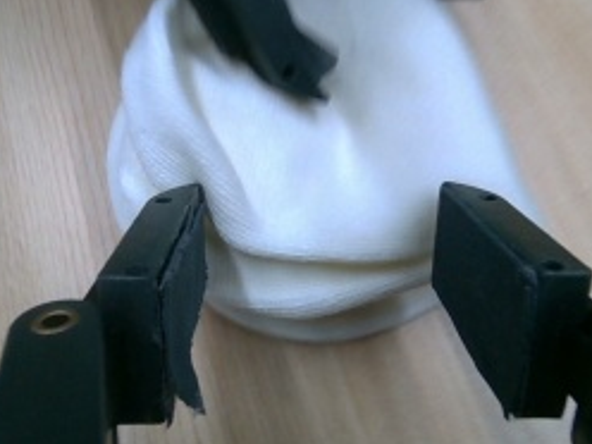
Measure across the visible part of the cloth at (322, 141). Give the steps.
True size ~ 7.9 cm
Edge pixels: (121, 223), (479, 77)
Apparent size = sqrt((479 - 121)**2 + (223 - 77)**2) = 387 px
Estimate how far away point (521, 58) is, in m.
0.156
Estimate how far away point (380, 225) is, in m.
0.092
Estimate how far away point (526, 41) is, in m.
0.158
